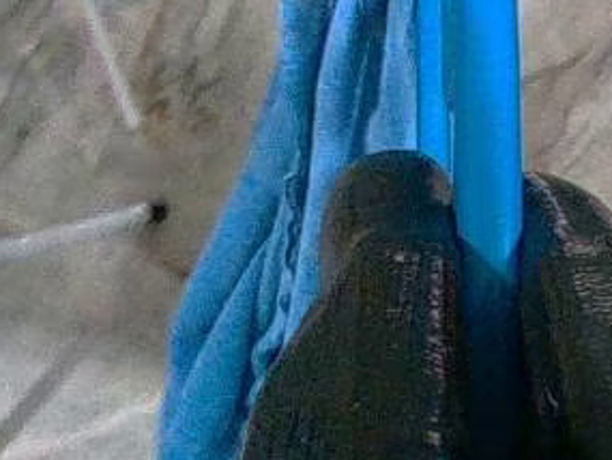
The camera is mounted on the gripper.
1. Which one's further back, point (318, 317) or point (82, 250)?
Point (82, 250)
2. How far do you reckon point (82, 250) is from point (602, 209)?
106.7 centimetres
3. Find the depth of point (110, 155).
120.5 centimetres
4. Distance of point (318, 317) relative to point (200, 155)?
113.5 centimetres
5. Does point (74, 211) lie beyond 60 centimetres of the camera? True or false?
True
